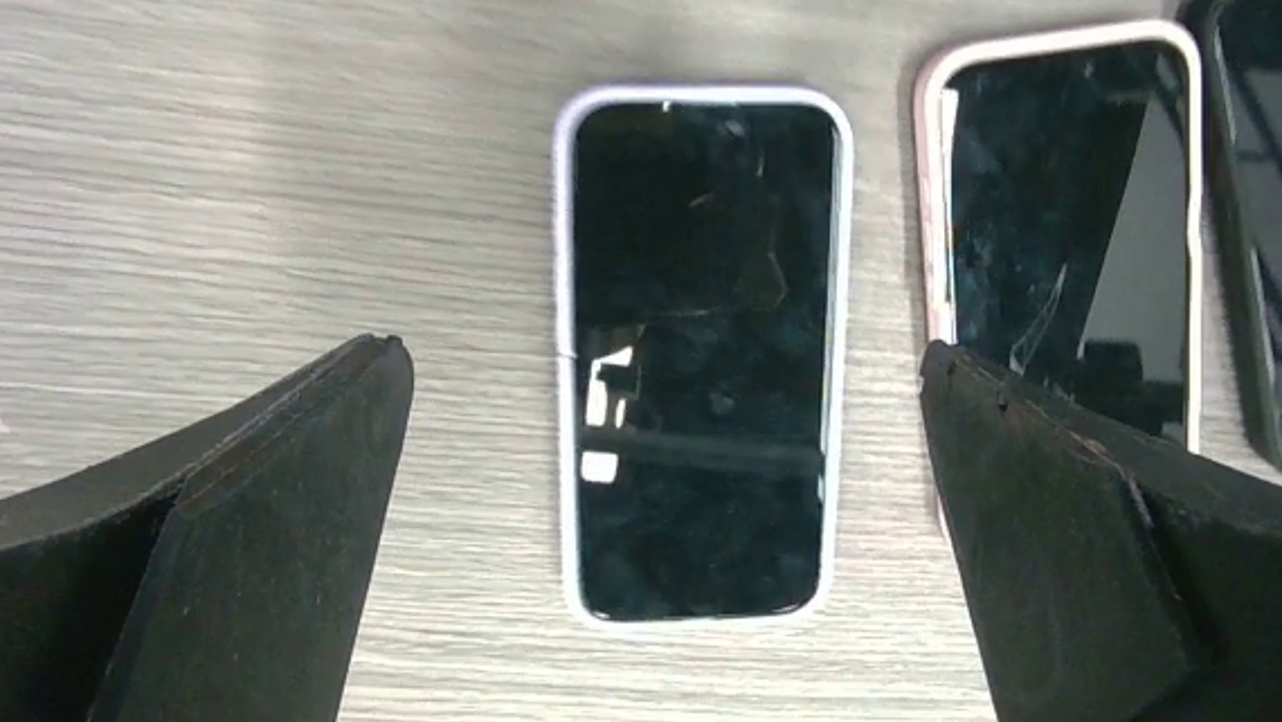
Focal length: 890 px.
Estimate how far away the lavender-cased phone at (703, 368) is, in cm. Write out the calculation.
Actual size: about 14.8 cm
Endpoints: (703, 88), (703, 619)
Apparent size = 619 - 88 = 531 px
Distance = focal length * actual size / apparent size = 890 * 14.8 / 531 = 24.8 cm
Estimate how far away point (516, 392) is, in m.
0.241
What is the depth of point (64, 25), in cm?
21.0
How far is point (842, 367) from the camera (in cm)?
24.1
